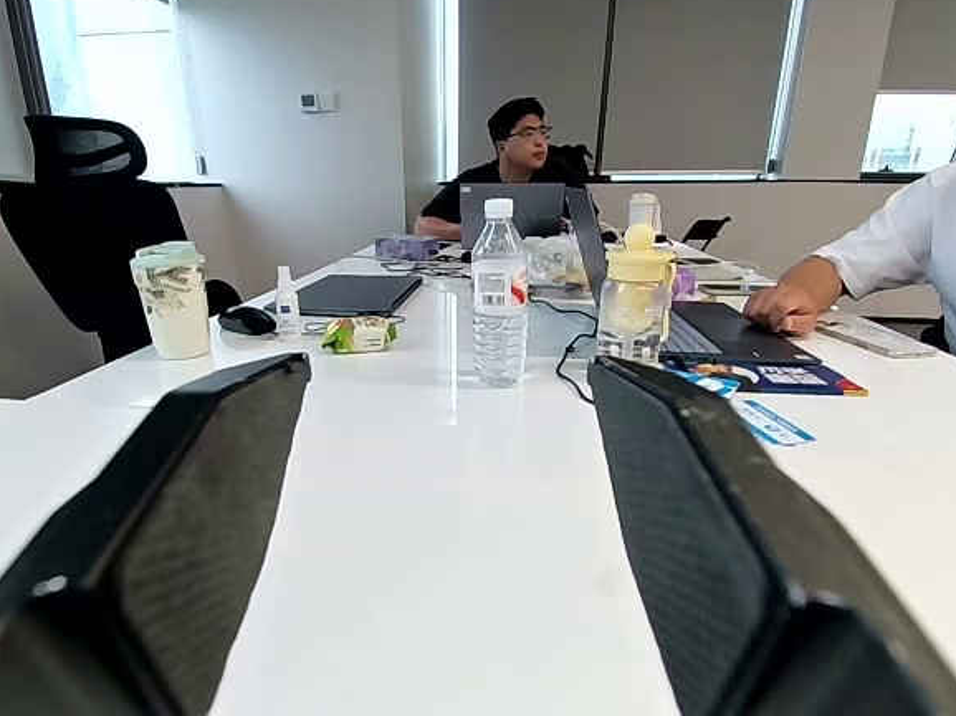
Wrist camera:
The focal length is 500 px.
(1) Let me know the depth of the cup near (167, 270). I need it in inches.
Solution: 26.0
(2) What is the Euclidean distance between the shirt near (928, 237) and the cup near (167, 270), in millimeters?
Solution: 1242
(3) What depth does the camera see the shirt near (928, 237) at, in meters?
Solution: 0.888
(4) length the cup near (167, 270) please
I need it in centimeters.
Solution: 15.7
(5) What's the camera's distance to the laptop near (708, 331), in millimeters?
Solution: 797
